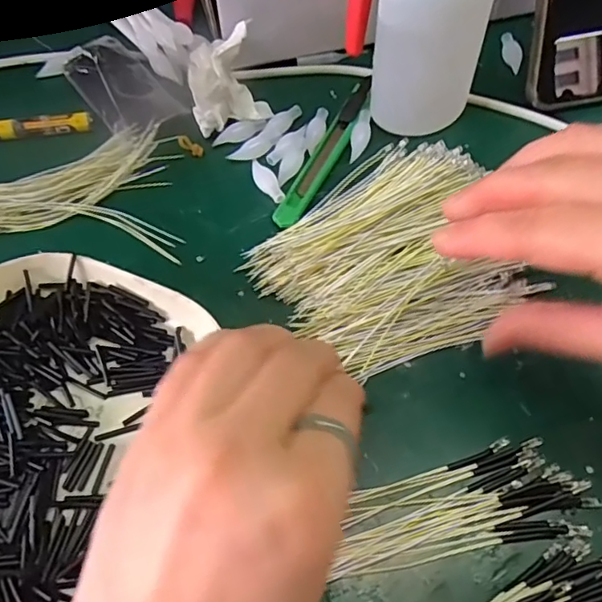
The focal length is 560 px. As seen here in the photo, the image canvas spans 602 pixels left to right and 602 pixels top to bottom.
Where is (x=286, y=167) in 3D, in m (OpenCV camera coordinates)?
(-0.008, -0.073, 0.304)

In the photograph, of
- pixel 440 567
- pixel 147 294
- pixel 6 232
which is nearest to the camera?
pixel 440 567

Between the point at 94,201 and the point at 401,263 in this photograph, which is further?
the point at 94,201

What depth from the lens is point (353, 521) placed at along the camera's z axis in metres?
0.213

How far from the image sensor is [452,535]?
211 millimetres

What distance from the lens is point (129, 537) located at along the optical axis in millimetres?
144

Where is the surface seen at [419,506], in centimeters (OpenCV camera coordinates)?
(4.6, 8.0, 21.6)

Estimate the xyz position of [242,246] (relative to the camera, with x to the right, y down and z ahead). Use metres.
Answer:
(-0.030, -0.028, 0.286)

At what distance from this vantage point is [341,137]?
0.314m

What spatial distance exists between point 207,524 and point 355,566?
98mm

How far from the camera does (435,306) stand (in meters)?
0.260

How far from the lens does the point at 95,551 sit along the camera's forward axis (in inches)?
5.95

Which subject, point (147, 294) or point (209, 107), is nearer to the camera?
point (147, 294)

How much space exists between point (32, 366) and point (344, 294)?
14.2 cm

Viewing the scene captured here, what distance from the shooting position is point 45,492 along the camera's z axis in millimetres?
219

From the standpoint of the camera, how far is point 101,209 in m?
0.294

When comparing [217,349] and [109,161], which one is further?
[109,161]

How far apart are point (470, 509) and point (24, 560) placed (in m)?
0.167

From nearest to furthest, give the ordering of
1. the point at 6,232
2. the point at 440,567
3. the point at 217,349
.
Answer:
the point at 217,349
the point at 440,567
the point at 6,232

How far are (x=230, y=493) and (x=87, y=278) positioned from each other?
16.7 cm

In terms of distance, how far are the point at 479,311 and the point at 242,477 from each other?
0.538 feet

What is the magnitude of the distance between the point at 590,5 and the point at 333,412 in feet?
1.088

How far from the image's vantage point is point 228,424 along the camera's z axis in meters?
0.141
